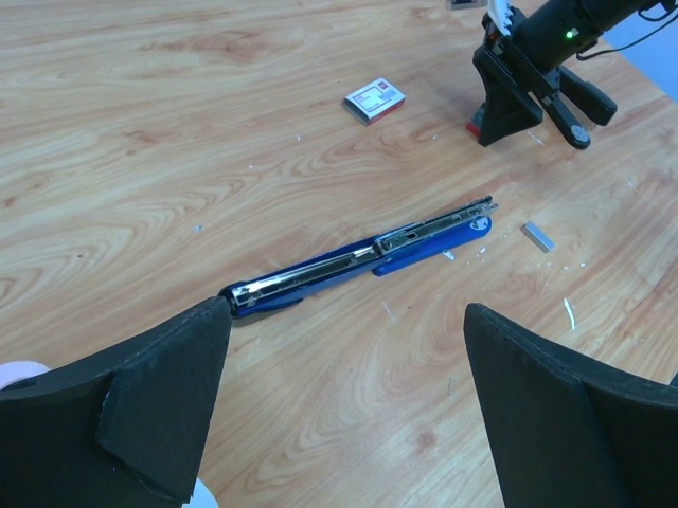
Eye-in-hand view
Q1. Where along the depth axis is the spot at pixel column 587, row 367, counting from the camera? Answer in centimeters. Roughly is fine.
A1. 9 cm

Q2. What distance separates the spot at pixel column 12, row 243 from the camera? Answer in centimeters. Roughly is fine.
A2. 30 cm

Q3. What's the camera's distance to the spot at pixel column 524, row 266? Answer in centimeters. Roughly is fine.
A3. 43 cm

